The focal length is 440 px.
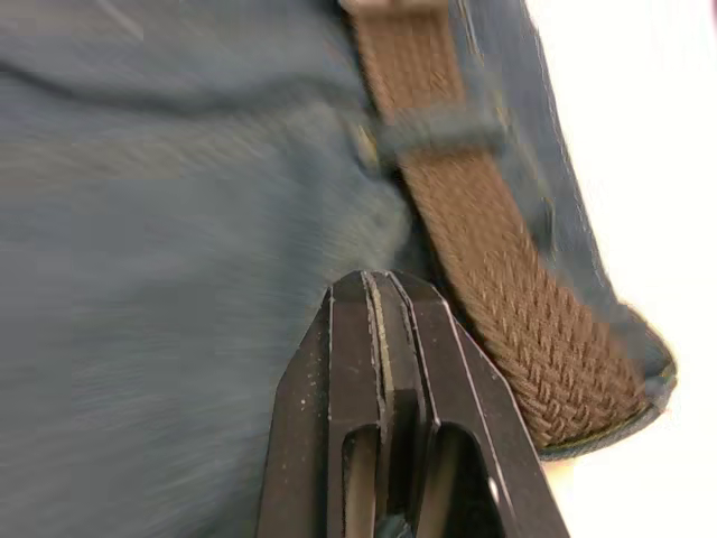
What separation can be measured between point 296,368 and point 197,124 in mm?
85

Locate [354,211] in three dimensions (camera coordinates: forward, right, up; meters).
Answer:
(0.127, -0.001, 0.016)

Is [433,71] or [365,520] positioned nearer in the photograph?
[365,520]

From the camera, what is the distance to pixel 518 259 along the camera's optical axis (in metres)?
0.12

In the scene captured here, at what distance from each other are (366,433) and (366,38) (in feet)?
0.44

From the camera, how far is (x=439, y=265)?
0.405 ft

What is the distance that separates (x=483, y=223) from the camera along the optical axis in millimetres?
130

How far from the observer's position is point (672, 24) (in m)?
0.22

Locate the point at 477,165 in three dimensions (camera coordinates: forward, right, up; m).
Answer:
(0.138, 0.037, 0.032)

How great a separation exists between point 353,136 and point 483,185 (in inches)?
1.69

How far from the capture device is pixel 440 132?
0.14m

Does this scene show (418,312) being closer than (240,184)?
Yes

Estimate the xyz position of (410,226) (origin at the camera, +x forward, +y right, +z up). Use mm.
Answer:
(131, 15, 12)

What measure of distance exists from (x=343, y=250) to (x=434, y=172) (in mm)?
39

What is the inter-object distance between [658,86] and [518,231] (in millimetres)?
136

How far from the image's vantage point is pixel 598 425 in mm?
108

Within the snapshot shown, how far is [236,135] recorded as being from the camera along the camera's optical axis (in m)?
0.12

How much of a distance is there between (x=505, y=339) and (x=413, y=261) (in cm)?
3.3

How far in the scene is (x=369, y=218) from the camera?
5.05 inches

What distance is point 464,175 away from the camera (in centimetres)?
13.5

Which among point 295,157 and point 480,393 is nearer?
point 480,393

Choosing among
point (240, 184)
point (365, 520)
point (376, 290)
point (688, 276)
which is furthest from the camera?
point (688, 276)

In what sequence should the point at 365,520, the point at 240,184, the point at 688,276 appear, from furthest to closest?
the point at 688,276, the point at 240,184, the point at 365,520
